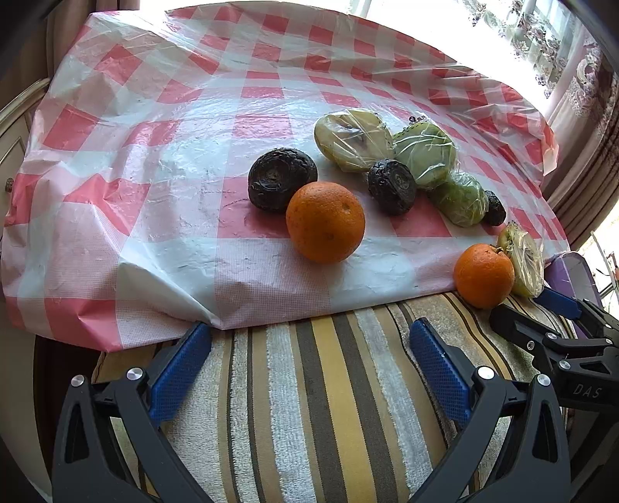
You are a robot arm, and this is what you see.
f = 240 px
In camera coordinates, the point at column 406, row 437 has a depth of 7.3 centimetres.
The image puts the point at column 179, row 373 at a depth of 7.2 centimetres.
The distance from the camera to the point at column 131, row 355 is 8.0 centimetres.
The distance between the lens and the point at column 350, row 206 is 11.2 centimetres.
